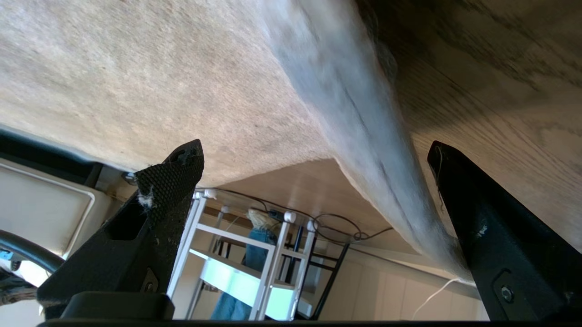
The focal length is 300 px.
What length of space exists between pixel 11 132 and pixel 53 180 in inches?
15.67

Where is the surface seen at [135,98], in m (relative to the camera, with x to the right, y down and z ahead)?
(-0.238, -0.102, 0.442)

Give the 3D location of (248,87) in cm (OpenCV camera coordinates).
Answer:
(-4.8, -8.1, 30.9)

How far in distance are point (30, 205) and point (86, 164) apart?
0.31 m

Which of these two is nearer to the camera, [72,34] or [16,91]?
[72,34]

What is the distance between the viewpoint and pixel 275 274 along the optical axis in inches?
46.31

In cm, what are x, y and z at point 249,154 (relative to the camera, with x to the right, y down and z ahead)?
(-8.3, -2.2, 55.1)

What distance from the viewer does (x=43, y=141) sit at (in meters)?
1.34

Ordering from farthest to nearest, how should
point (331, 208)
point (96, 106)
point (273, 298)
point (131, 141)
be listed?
point (273, 298) > point (331, 208) > point (131, 141) > point (96, 106)

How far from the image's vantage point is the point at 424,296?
232.9cm

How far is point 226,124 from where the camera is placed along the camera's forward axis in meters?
0.43

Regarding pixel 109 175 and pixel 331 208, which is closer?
pixel 331 208

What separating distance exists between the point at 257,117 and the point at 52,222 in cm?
130.6

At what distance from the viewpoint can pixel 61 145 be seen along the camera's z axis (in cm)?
126.0

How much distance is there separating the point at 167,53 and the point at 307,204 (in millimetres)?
743

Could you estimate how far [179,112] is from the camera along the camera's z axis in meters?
0.45

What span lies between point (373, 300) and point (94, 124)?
2232mm

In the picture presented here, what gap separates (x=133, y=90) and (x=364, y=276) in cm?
225.0

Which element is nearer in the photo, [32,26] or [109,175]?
[32,26]

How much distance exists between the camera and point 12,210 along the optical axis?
1.16 metres

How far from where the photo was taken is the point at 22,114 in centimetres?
84.6

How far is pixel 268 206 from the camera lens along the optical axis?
4.221 feet

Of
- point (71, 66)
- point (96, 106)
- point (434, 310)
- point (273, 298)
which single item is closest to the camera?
point (71, 66)
